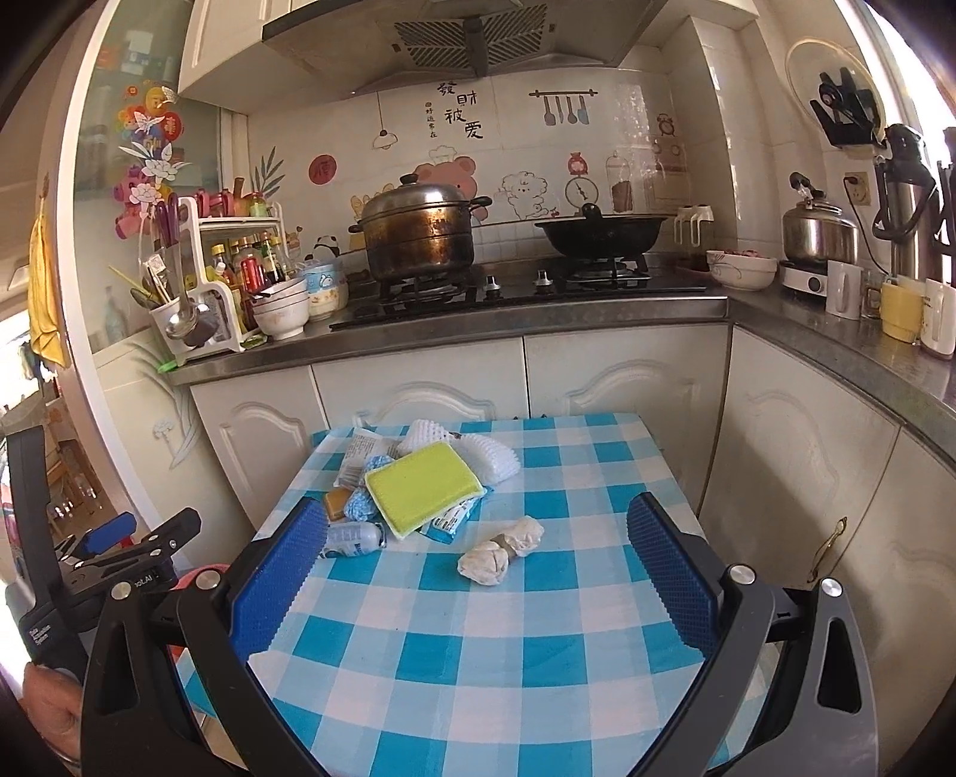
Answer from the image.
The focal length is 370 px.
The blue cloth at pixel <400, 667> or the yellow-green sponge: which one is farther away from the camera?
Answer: the yellow-green sponge
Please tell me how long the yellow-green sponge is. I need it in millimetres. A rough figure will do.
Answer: 122 mm
